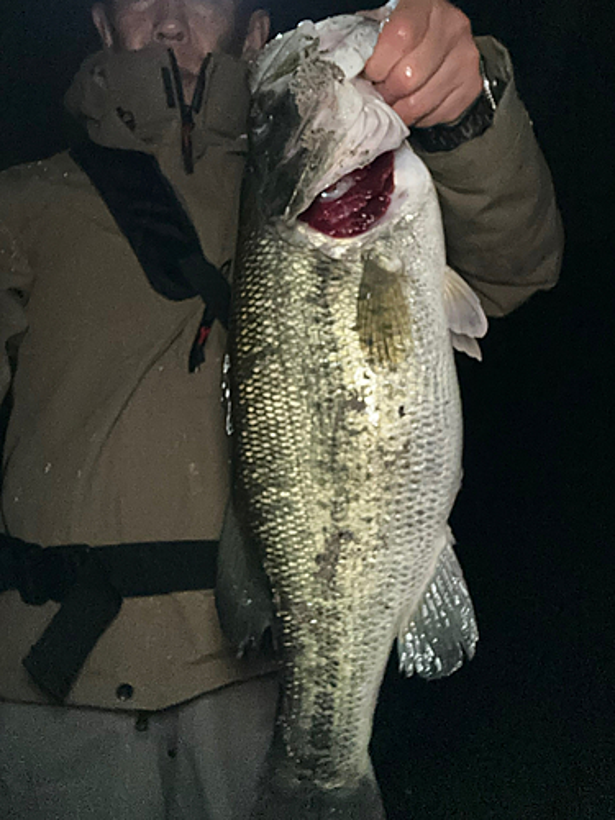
**Given the wristwatch and the black shoulder strap @ (154,225), return the one closer to the camera. Format: JSON**
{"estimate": "wristwatch"}

**The jacket collar is how far from the camera, in cm? Format: JSON**
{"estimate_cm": 107}

**Checking: how far is the jacket sleeve @ (501,202) from my camera right now, in cm? Format: JSON**
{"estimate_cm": 95}

**How much greater is the camera distance to point (27,400) than to point (346,130), in cm? Format: JSON**
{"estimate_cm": 23}

**Say the depth of point (74,671). Answer in cm. Format: JSON**
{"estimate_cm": 100}

